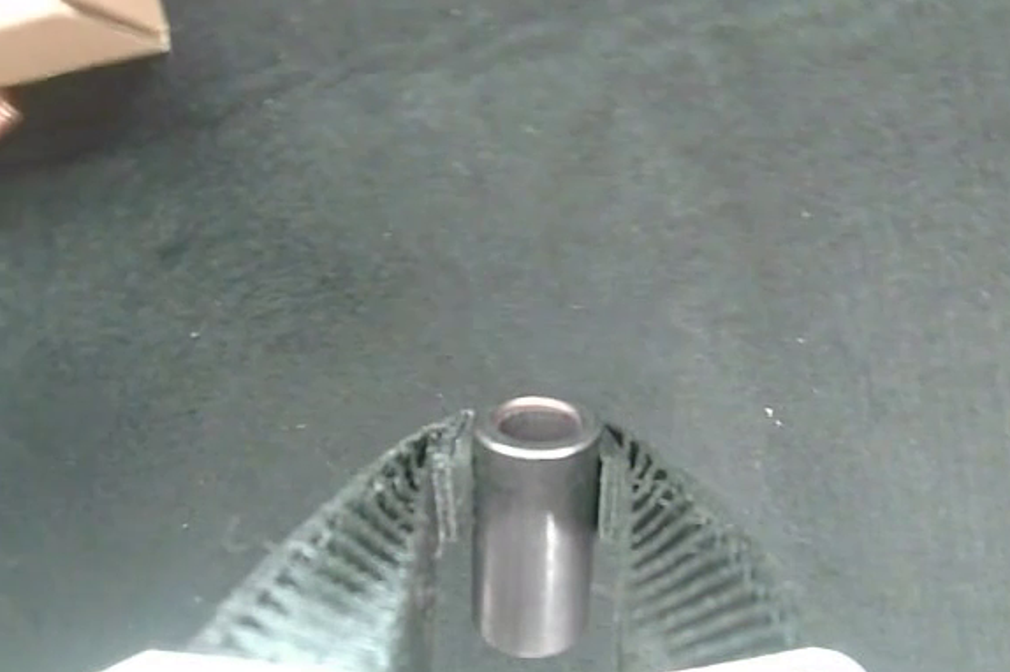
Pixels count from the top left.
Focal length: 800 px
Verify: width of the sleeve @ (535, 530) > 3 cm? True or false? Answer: False
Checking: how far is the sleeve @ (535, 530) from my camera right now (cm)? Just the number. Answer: 11.9
